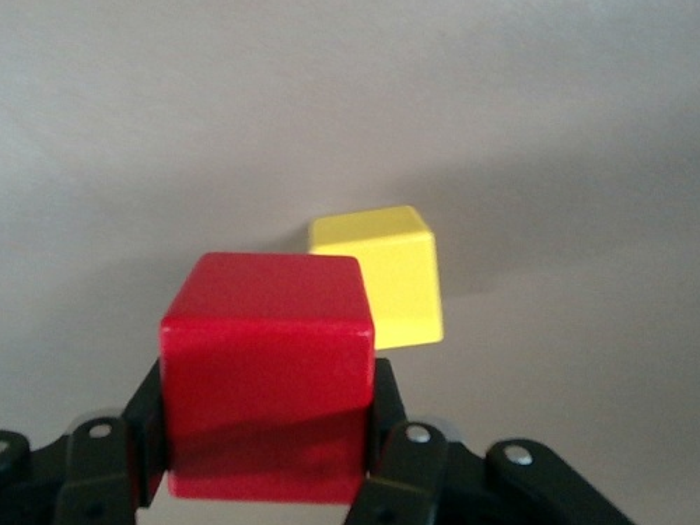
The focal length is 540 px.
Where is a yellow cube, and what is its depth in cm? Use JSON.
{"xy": [380, 272], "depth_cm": 22.5}
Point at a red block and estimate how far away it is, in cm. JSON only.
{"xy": [266, 367], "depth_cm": 12.6}
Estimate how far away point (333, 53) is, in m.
0.26
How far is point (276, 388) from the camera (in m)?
0.13
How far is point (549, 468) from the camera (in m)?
0.10
